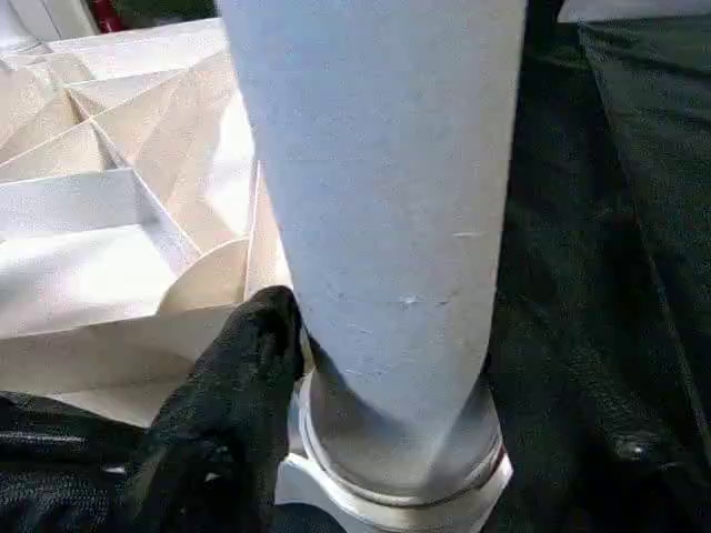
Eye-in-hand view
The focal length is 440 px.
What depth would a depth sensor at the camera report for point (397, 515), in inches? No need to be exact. 4
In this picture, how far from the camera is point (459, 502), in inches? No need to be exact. 4
